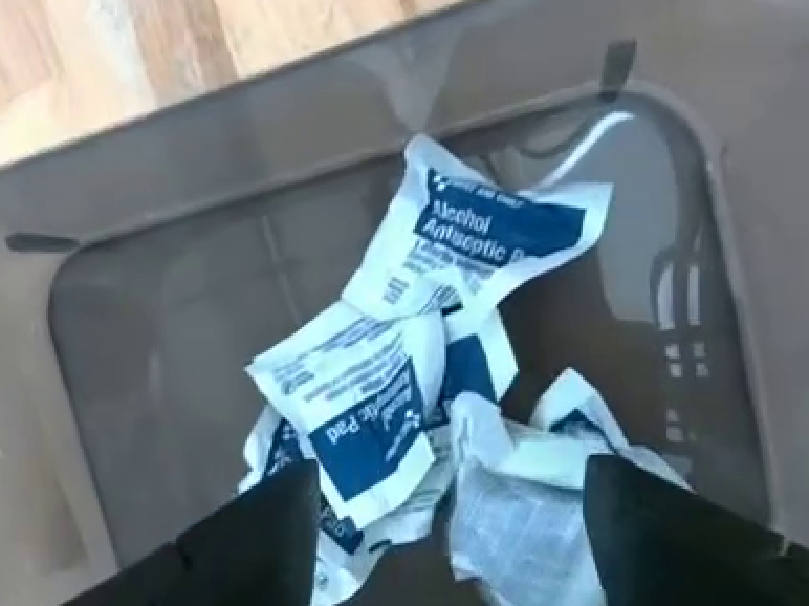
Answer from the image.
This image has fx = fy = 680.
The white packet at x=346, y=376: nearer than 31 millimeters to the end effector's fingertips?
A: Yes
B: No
B
